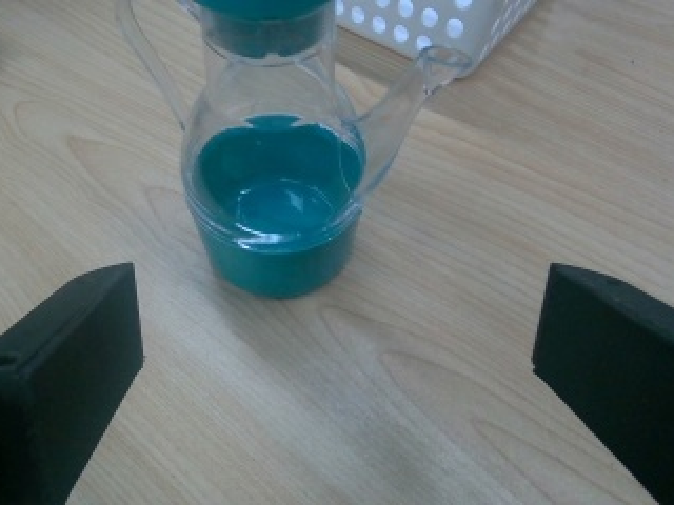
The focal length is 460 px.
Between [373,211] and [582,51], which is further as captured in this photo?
[582,51]

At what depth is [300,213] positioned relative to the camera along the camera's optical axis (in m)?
0.14

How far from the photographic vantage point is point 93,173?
0.21 metres

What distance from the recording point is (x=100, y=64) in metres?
0.25

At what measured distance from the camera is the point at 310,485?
14.7 cm

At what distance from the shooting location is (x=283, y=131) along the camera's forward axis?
0.12 meters

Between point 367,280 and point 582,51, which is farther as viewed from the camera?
point 582,51

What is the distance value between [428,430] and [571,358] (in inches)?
3.22

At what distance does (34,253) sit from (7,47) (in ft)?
0.51

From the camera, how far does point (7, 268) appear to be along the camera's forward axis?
0.582 ft

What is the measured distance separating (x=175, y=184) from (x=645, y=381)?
18.8cm

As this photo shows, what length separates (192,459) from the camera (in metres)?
0.15

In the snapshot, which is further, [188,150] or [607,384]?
[188,150]

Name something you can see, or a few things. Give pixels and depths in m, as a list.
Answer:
- teapot [279,200]: 0.141 m

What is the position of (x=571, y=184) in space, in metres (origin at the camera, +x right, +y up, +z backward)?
(0.108, 0.032, -0.223)

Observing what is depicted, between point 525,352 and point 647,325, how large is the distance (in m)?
0.11

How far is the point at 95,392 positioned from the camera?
7.3cm

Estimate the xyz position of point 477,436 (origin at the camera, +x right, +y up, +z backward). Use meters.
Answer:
(0.047, -0.063, -0.160)
